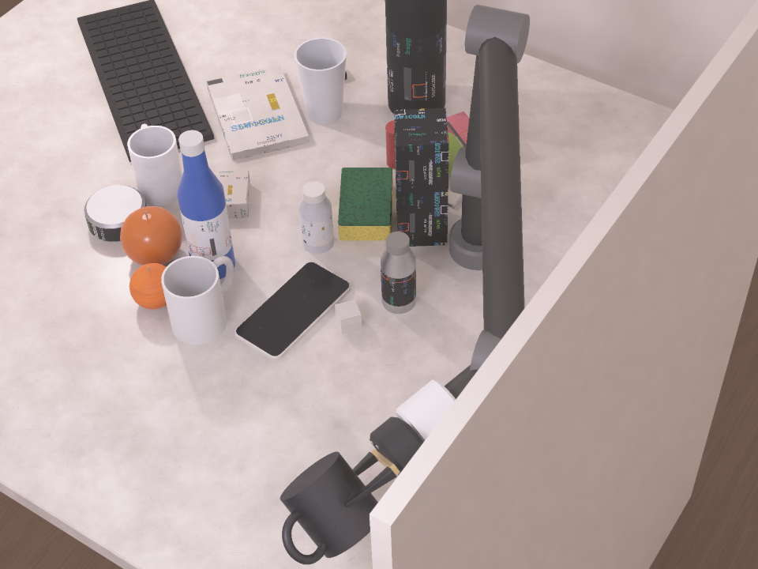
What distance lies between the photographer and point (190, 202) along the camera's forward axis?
1.671m

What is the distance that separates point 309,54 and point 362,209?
28.7cm

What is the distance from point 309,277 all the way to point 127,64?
538 mm

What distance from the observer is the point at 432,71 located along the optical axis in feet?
6.280

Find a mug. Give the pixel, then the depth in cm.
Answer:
[326, 509], 134.7 cm

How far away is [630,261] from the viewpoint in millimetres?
1360

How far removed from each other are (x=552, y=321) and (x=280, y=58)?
1024 millimetres

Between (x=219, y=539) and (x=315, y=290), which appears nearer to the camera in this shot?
(x=219, y=539)

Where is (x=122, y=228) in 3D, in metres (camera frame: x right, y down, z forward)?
(-0.343, -0.075, 1.761)

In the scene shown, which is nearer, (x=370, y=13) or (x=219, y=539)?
(x=219, y=539)

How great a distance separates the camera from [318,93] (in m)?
1.924

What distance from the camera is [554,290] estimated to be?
1187 millimetres

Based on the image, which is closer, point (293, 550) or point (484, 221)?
point (293, 550)

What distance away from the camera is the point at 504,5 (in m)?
2.115

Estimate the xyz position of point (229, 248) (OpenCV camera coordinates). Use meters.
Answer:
(-0.200, -0.048, 1.756)

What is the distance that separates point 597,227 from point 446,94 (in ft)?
2.699

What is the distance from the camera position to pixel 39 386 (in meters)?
1.666

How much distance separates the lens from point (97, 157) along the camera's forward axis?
6.379 feet
